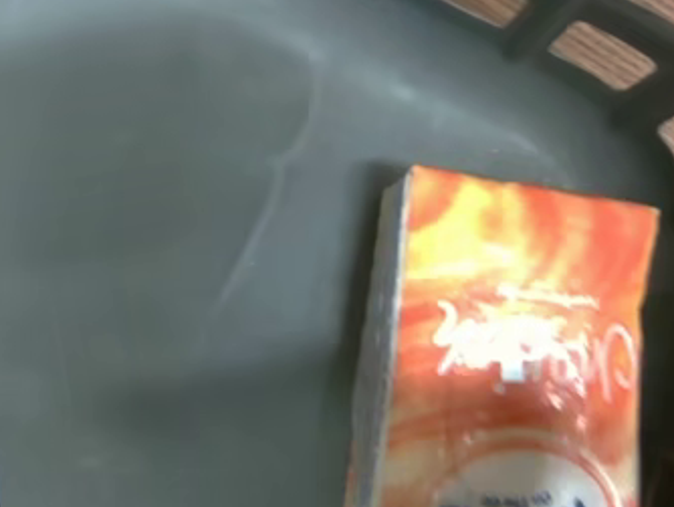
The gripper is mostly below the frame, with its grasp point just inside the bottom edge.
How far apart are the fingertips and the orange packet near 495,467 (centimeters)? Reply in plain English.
From the fingertips, the distance to the orange packet near 495,467 comes to 4 centimeters.

